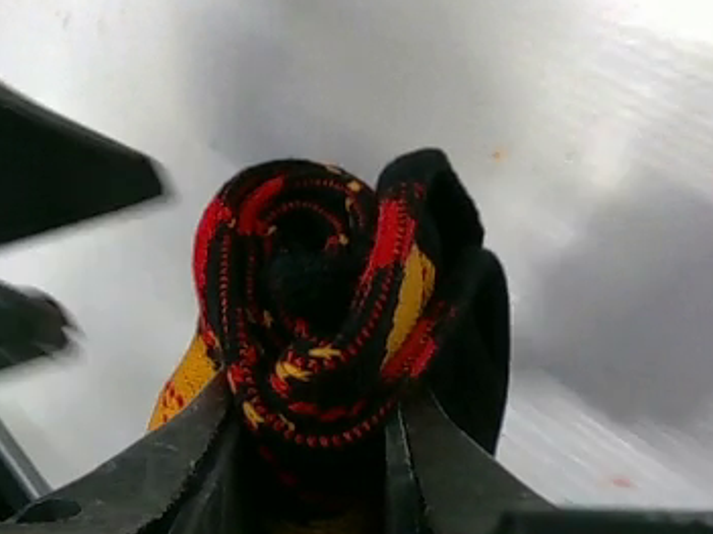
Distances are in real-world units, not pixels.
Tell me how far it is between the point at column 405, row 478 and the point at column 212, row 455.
24 mm
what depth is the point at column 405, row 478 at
85 mm
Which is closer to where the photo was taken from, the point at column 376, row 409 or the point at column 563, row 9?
the point at column 376, row 409
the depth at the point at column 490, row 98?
213 mm
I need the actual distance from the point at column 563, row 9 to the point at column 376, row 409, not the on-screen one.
127 mm
